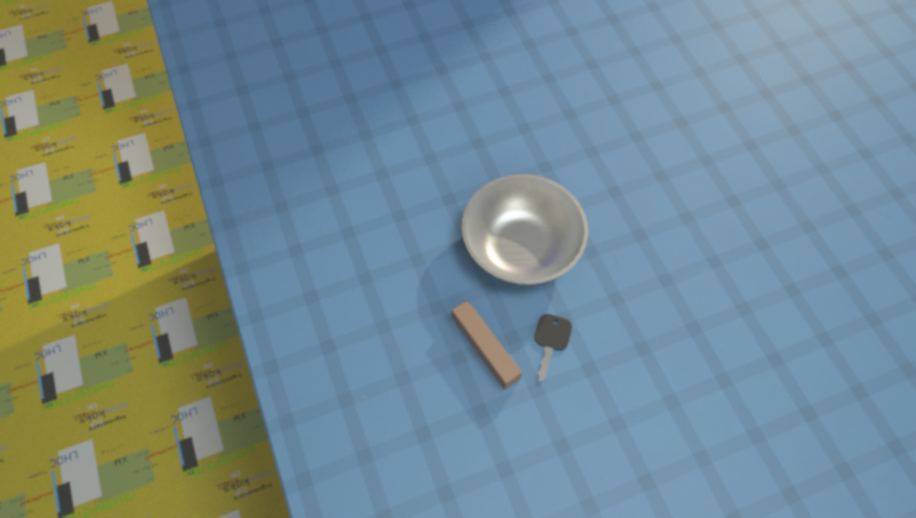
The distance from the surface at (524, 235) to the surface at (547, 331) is 3.4 inches.
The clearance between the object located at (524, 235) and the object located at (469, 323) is 1.0 inches.
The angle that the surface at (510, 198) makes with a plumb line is 39°.
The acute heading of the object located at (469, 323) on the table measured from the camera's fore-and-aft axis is 35°.
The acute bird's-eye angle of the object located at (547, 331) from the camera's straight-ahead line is 17°.
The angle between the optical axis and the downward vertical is 27°.
